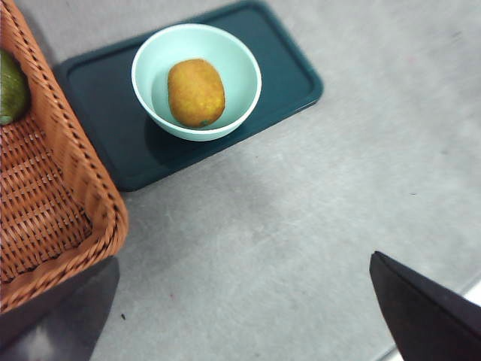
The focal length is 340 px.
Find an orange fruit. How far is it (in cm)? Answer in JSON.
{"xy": [196, 92], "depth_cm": 33.0}
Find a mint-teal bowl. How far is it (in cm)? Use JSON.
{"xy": [240, 53], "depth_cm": 35.2}
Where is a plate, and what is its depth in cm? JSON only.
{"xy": [293, 71], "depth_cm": 41.1}
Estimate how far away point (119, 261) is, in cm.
31.1
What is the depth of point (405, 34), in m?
0.466
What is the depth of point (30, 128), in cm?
32.9
